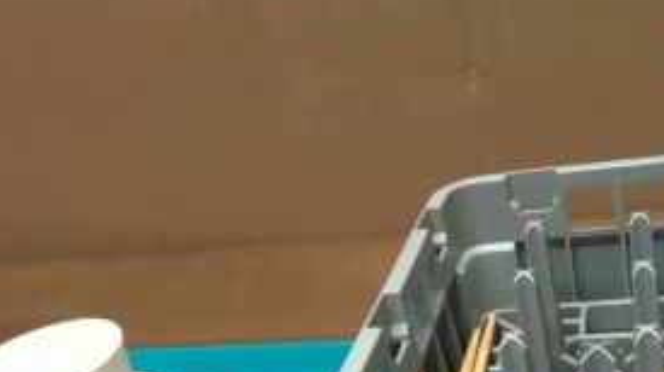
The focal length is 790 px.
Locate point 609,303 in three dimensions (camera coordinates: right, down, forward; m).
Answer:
(0.163, 0.068, 0.439)

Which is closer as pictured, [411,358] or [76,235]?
[411,358]

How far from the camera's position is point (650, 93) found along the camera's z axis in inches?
21.88

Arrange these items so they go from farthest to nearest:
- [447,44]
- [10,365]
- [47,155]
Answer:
[47,155] > [447,44] > [10,365]

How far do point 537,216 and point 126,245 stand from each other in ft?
1.558

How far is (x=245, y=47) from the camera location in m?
0.667

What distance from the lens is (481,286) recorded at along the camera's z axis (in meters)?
0.455

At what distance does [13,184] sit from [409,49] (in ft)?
1.438

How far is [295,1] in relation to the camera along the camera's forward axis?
0.635m

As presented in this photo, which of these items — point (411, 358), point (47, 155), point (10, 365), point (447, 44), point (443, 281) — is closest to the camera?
point (411, 358)

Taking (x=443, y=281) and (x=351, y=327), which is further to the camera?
(x=351, y=327)

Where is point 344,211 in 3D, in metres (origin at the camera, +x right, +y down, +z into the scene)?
(0.013, 0.023, 0.689)

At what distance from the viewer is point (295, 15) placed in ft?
2.098

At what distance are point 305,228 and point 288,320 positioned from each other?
147 mm

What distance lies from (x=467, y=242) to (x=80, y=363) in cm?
21.7

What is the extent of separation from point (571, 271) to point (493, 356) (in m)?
0.071

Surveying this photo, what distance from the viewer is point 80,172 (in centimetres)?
78.4

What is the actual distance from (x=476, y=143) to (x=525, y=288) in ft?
0.807

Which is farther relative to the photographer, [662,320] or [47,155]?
[47,155]

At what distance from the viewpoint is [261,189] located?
712 millimetres

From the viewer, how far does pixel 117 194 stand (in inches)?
30.60

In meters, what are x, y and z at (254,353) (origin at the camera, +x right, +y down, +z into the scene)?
(-0.048, 0.108, 0.507)

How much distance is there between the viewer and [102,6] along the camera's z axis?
704 mm
